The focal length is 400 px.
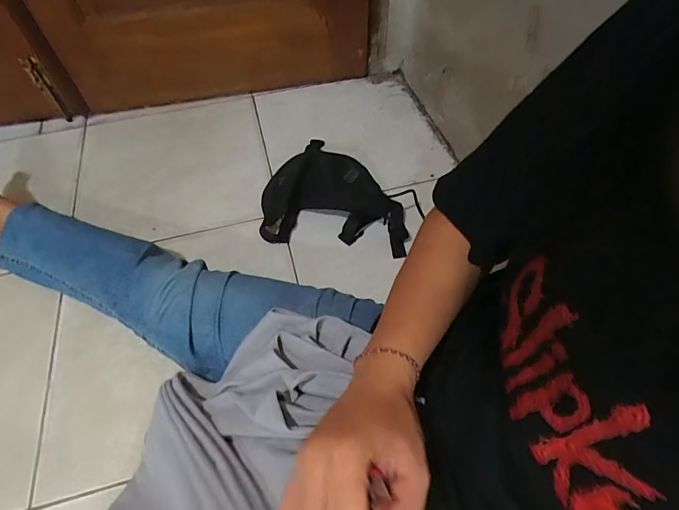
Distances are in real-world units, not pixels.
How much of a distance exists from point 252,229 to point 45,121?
2.269 ft

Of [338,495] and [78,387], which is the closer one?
[338,495]

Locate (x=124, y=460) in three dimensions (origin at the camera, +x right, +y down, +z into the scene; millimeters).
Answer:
(-295, 280, 546)

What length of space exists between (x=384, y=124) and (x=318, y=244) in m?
0.366

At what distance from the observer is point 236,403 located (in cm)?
41.5

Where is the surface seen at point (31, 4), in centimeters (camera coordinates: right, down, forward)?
(-73.5, -59.6, 95.2)

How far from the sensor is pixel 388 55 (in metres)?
1.002

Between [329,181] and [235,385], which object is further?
[329,181]

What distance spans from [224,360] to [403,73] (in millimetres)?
879

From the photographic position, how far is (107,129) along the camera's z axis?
3.253 ft

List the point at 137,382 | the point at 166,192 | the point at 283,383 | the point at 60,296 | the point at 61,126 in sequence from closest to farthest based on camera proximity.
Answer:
the point at 283,383, the point at 137,382, the point at 60,296, the point at 166,192, the point at 61,126

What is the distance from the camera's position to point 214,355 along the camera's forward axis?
0.496 meters

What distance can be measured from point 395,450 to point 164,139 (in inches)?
37.96

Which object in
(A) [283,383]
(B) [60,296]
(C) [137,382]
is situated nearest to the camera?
(A) [283,383]

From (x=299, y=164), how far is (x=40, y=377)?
52.8 centimetres

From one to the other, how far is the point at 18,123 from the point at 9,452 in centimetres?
86.0

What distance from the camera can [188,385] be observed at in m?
0.476

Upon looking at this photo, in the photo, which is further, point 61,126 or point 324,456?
point 61,126

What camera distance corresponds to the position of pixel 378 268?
2.298ft

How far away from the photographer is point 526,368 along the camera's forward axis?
0.939 feet

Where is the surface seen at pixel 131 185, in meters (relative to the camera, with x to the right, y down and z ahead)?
(-0.439, -0.146, 0.844)

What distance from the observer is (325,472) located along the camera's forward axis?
241 millimetres

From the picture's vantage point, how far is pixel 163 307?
1.729 ft
